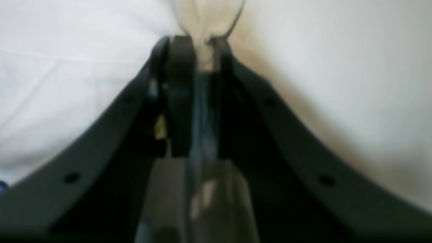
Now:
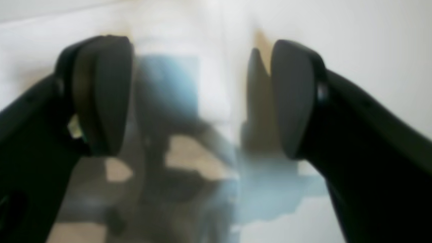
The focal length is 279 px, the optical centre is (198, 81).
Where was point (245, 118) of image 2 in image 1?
hidden
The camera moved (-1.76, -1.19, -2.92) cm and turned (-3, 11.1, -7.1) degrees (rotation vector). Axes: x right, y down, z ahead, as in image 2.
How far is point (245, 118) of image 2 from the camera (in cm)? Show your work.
Match in image 1: hidden, so can't triangulate
Depth ≈ 15.1 cm
